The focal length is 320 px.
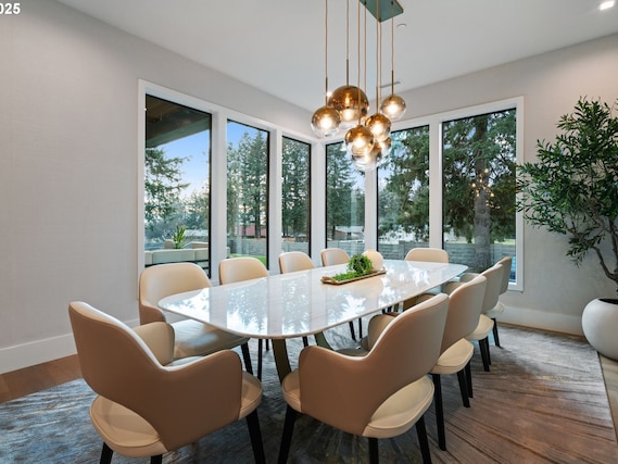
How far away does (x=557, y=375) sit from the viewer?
238 centimetres

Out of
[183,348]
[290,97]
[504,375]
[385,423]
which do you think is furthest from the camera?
[290,97]

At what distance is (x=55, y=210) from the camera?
275cm

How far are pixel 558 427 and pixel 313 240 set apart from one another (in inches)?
154

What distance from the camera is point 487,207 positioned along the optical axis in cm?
392

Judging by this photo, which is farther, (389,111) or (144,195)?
(144,195)

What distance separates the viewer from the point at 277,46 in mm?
3314

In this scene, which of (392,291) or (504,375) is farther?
(504,375)

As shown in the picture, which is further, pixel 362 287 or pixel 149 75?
pixel 149 75

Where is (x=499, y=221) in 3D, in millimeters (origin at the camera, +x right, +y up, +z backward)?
(2291, 130, -3834)

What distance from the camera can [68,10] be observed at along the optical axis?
2800 mm

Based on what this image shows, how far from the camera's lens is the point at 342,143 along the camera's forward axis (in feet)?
17.0

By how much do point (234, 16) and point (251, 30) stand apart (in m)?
0.24

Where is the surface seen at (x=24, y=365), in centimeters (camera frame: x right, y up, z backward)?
(-223, -105, -261)

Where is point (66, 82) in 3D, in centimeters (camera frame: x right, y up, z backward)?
(-204, 126, -280)

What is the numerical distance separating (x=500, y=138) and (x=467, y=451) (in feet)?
11.6

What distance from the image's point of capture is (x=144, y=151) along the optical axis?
11.0ft

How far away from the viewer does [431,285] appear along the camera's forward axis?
2.10 meters

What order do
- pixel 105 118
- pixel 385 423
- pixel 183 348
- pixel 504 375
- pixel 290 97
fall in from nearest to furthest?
pixel 385 423 < pixel 183 348 < pixel 504 375 < pixel 105 118 < pixel 290 97

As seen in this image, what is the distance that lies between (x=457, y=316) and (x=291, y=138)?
413 cm

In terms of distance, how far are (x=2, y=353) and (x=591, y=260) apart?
5.26 metres

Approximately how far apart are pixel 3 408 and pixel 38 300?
2.91 ft

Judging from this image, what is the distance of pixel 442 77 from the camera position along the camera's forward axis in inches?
158
